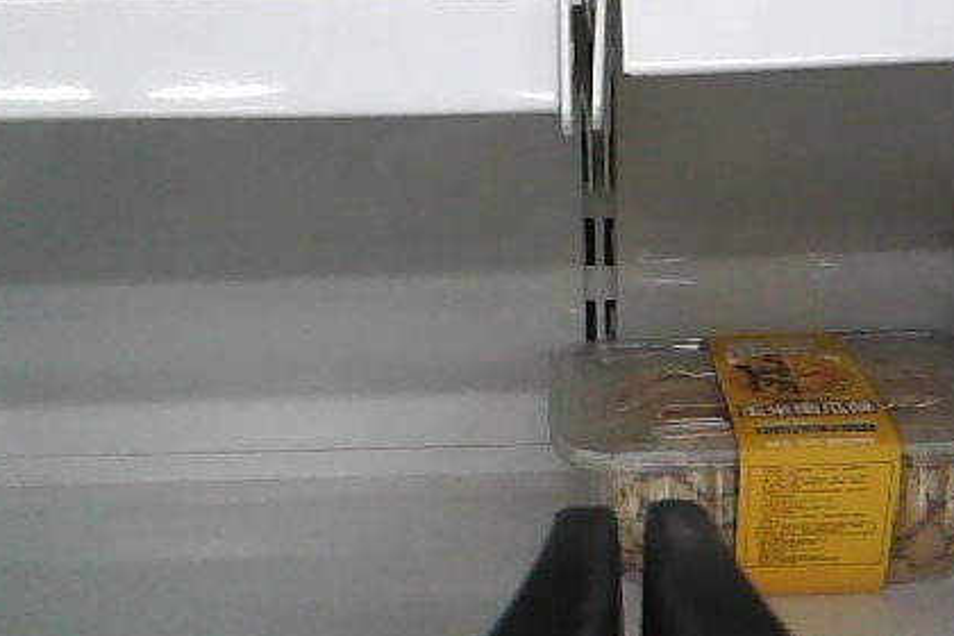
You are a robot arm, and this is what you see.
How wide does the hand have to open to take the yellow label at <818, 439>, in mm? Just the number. 71
